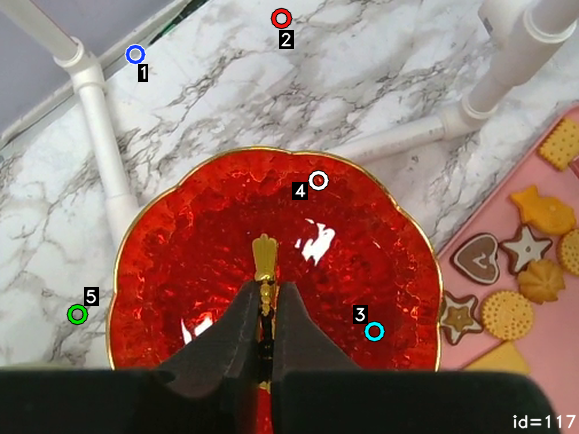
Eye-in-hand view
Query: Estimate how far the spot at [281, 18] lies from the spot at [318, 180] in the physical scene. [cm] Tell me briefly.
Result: roughly 34.0 cm
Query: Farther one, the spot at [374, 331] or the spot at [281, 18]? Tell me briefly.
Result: I'd go with the spot at [281, 18].
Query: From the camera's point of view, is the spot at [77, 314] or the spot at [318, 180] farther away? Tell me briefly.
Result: Looks like the spot at [77, 314].
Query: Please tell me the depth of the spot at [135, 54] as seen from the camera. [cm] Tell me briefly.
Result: Around 51.5 cm.
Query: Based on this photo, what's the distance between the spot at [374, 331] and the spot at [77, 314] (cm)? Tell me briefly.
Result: Around 37.4 cm, point to point.
